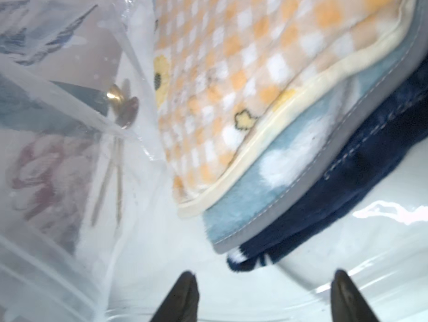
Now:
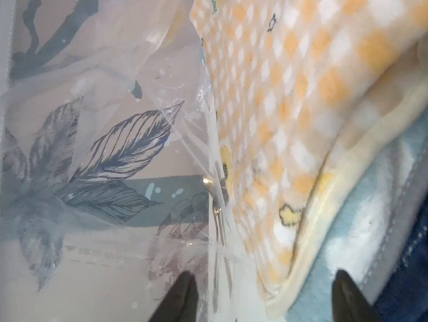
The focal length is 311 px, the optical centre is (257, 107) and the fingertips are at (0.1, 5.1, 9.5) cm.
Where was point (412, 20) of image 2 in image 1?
out of view
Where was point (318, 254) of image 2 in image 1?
[254, 162]
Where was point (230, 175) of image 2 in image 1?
[165, 85]
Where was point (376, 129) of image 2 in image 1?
[346, 61]
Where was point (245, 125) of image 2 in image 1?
[204, 37]
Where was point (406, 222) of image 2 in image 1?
[339, 143]
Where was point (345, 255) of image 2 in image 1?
[281, 164]
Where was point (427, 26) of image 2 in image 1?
out of view
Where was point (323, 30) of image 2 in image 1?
out of view
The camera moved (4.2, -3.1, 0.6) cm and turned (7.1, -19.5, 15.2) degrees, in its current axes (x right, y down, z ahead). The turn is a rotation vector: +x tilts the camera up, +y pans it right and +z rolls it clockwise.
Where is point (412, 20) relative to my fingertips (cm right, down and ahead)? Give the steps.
In image 1: out of view, so can't triangulate
Depth ≈ 10.6 cm
Right of the camera ≈ 5.3 cm
Down from the camera ≈ -2.8 cm
Offset = (right, down, depth) - fingertips = (5.3, -2.8, 10.6) - (0.1, 5.1, 9.5) = (5.2, -7.9, 1.1) cm
If I closed now, would that point be between the fingertips? no
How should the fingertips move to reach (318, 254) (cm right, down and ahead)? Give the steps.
In image 1: (254, 162)
Lens distortion: small
Corrected for the turn = (254, 162) rotated by (-7.1, 19.5, -15.2) degrees = (386, 192)
Shift in x = 386 - 318 = 68 px
Pixels from centre = 386 - 257 = 129 px
Depth = (focal length × move right - pixels from centre × move ahead) / shift = (311 × 4.2 - 129 × 0.6) / 68 = (1306.2 - 77.4) / 68 = 1228.8 / 68 = 18.1 cm
Right of the camera ≈ 3.5 cm
Down from the camera ≈ 8.0 cm
Offset = (right, down, depth) - fingertips = (3.5, 8.0, 18.1) - (0.1, 5.1, 9.5) = (3.4, 2.9, 8.6) cm
If I closed now, would that point be between the fingertips? no
